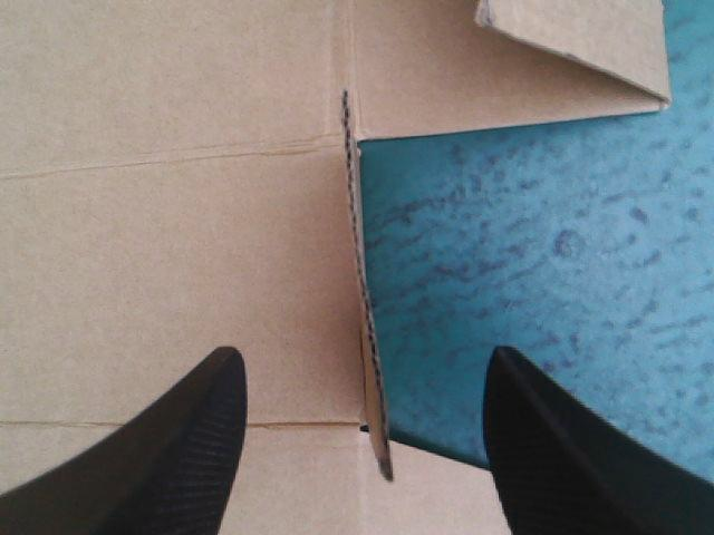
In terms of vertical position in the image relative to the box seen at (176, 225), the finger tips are further down.
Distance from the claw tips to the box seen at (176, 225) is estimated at 118mm.
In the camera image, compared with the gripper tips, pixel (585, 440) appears lower.
